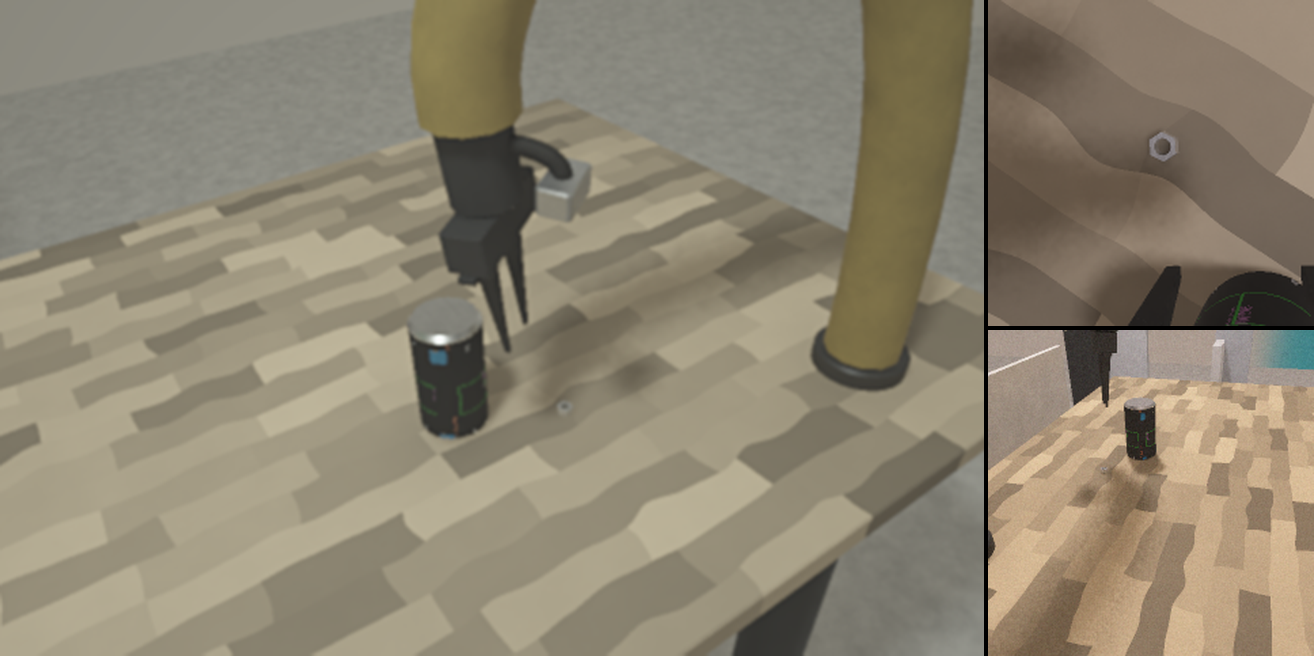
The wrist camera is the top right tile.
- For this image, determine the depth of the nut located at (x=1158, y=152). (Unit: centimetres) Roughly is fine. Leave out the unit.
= 27
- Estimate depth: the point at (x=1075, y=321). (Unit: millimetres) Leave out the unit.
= 296
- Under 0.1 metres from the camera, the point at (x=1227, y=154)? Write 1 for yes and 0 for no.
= 0
